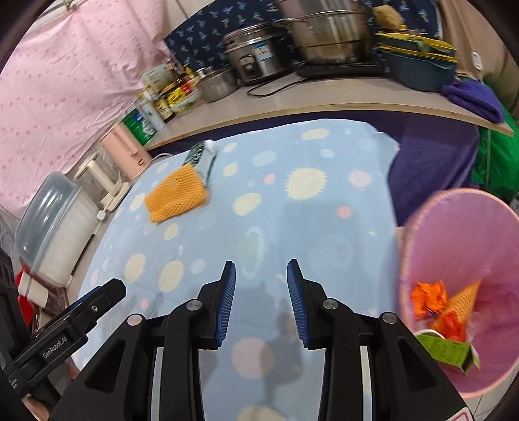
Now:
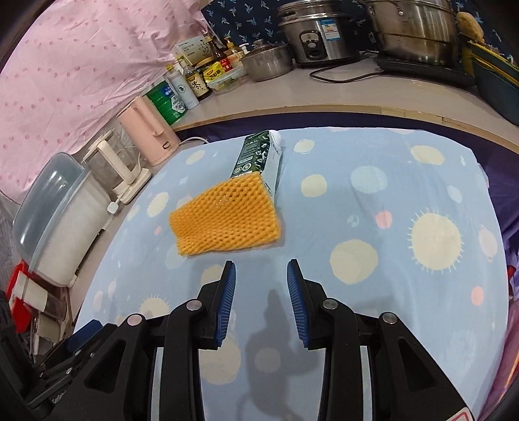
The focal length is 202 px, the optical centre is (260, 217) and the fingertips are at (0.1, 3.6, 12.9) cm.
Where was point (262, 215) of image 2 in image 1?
[194, 187]
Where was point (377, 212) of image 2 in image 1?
[265, 176]
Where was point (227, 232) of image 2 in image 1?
[178, 201]
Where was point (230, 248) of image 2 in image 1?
[180, 211]
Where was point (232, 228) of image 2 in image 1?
[180, 198]
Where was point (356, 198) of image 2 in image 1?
[253, 171]
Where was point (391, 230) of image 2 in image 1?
[273, 184]
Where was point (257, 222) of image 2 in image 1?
[192, 191]
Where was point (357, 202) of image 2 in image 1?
[254, 173]
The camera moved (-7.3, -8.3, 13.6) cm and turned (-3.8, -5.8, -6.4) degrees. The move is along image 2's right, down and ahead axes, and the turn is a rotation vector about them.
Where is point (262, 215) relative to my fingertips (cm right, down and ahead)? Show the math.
Same point in image 1: (194, 187)
Lens distortion: too large to triangulate
Depth ≈ 19.8 cm
Right of the camera = (x − centre x) × depth / focal length = (262 − 260) × 19.8 / 202 = 0.2 cm
Down from the camera = (y − centre y) × depth / focal length = (215 − 217) × 19.8 / 202 = -0.2 cm
Offset = (right, down, depth) − fingertips = (0.2, -0.2, 19.8) − (0.1, 3.6, 12.9) = (0.1, -3.8, 6.9) cm
Would closing now pinch that exact spot? no
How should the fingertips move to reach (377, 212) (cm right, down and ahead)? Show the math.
Same point in image 1: (265, 176)
Lens distortion: too large to triangulate
Depth ≈ 18.7 cm
Right of the camera ≈ 12.2 cm
Down from the camera ≈ -0.6 cm
Offset = (right, down, depth) − fingertips = (12.2, -0.6, 18.7) − (0.1, 3.6, 12.9) = (12.1, -4.2, 5.8) cm
Would closing now pinch that exact spot? no
